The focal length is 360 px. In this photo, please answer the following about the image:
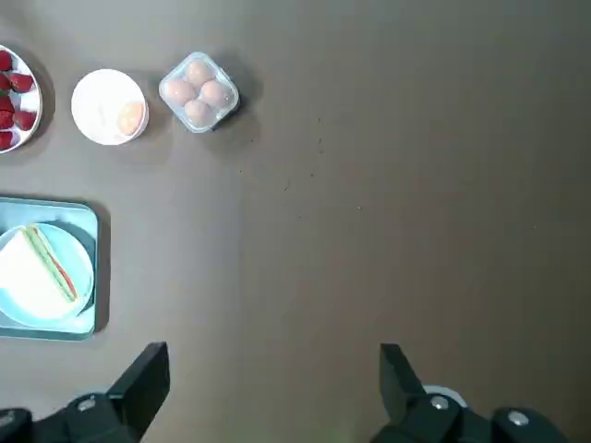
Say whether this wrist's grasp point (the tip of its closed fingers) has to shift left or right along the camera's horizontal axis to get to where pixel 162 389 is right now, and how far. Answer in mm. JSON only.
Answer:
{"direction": "left", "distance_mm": 42}

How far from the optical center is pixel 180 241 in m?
0.64

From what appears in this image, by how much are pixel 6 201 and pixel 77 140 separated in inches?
6.41

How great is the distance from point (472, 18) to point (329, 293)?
1.745ft

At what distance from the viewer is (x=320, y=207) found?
631 millimetres

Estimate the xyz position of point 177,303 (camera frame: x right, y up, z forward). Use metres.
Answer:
(-0.216, -0.145, 0.647)

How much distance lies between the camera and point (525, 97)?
0.61 meters

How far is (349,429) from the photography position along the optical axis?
674mm

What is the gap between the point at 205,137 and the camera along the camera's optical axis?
616 mm

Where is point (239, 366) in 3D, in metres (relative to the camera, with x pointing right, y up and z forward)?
(-0.106, -0.267, 0.660)

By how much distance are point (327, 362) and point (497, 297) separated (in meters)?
0.33

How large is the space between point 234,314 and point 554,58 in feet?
2.34

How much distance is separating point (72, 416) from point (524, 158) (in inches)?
28.36

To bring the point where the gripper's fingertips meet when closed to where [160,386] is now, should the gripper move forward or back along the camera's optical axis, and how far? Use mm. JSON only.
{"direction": "back", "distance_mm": 25}

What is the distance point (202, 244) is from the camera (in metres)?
0.64

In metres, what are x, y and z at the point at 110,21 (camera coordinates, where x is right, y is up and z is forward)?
(-0.313, 0.339, 0.596)

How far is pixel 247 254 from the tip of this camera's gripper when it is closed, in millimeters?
489

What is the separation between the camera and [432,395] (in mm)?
99

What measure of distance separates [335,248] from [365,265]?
6.1cm

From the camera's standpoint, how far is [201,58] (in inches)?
21.65

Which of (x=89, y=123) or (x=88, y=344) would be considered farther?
(x=88, y=344)

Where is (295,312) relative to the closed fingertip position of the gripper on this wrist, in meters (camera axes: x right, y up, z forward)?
(0.007, -0.108, 0.494)

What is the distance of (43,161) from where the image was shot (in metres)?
0.62

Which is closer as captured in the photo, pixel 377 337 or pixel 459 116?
pixel 459 116

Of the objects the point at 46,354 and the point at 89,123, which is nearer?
the point at 89,123
